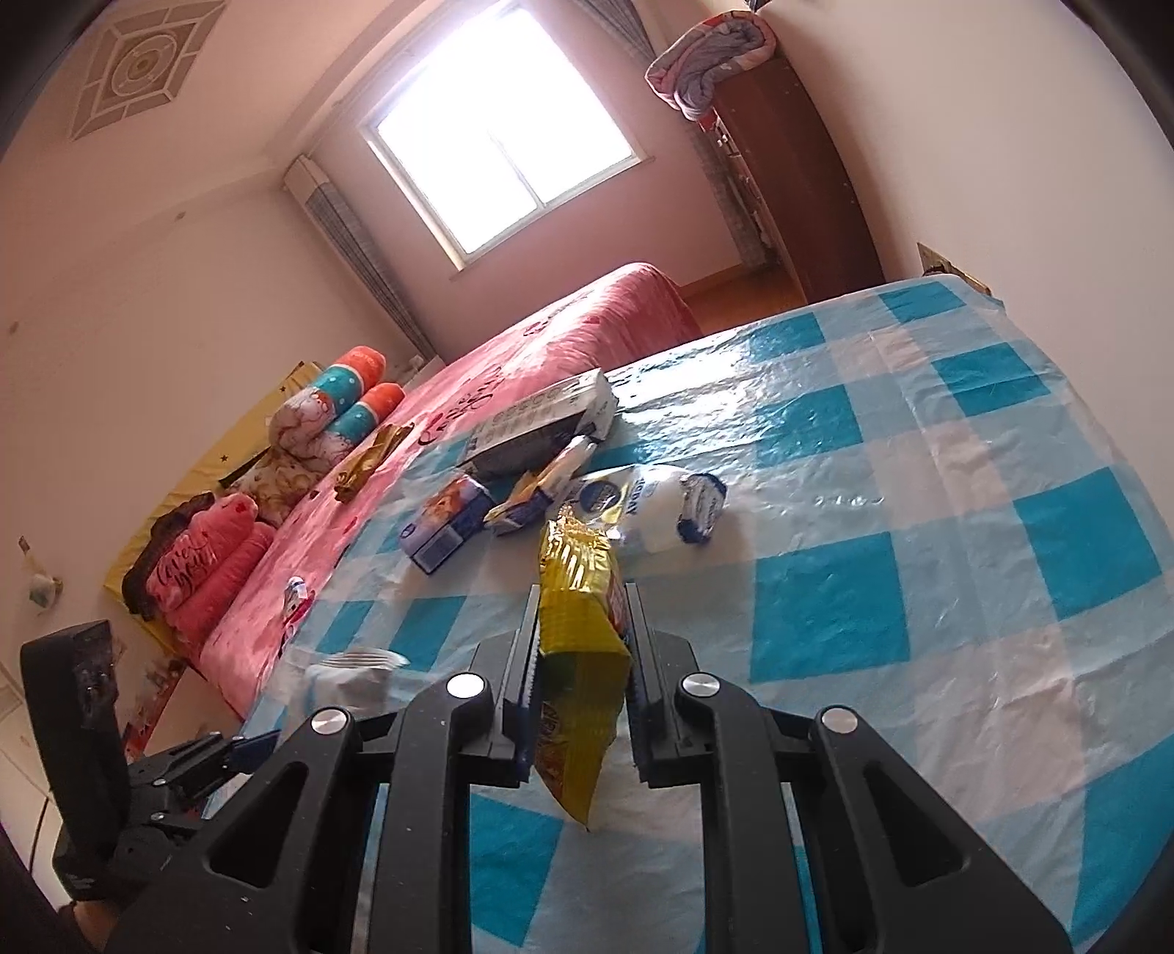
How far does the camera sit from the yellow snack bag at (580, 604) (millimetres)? 93 mm
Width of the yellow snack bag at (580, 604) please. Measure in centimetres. 1.8 cm
